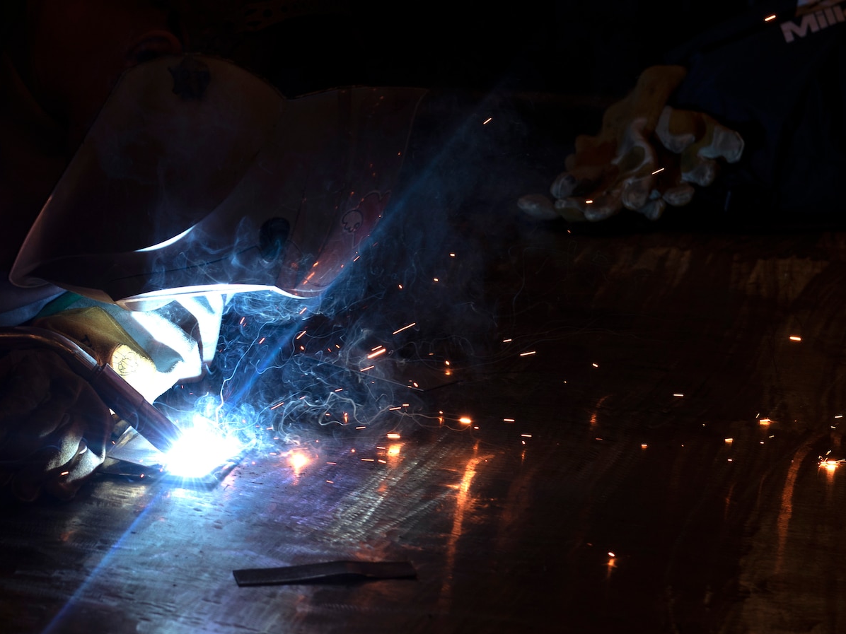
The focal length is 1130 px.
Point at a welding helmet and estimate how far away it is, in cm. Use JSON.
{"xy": [216, 187], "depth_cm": 77.4}
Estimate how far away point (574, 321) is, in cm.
116.5
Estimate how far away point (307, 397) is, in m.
1.064
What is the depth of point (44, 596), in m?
0.770
